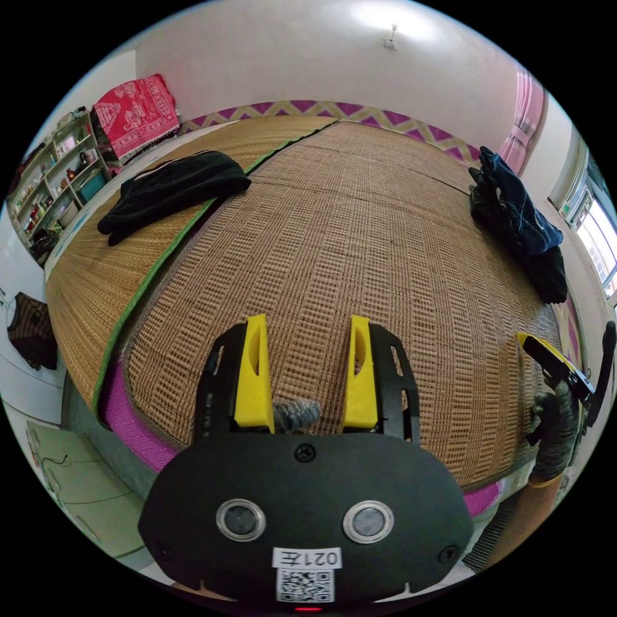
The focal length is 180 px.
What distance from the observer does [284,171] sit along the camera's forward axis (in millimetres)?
349

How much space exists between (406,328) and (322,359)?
0.344ft

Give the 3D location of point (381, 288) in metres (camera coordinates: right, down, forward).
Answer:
(0.088, -0.032, 0.215)

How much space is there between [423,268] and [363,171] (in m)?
0.346

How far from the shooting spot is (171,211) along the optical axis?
0.850 ft

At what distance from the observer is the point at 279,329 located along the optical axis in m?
0.189

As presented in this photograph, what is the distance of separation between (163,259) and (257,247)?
151mm

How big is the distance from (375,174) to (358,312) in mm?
425

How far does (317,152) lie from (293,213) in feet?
1.269

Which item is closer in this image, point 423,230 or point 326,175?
point 423,230

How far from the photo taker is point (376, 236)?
0.851 feet

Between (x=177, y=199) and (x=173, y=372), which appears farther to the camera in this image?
(x=177, y=199)

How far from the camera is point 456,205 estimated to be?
35.2cm

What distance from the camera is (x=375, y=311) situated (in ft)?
0.658

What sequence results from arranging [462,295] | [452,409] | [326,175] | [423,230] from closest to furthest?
1. [452,409]
2. [462,295]
3. [423,230]
4. [326,175]

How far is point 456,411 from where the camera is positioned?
0.482 ft

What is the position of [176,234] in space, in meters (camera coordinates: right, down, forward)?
(-0.229, -0.135, 0.239)

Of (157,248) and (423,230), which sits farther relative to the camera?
(423,230)

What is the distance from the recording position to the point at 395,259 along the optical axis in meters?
0.240

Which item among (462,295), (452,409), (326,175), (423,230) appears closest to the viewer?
(452,409)

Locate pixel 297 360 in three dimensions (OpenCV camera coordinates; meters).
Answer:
(-0.014, 0.046, 0.174)

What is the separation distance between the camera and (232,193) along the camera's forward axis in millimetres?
286

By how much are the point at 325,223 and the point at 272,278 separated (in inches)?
5.21
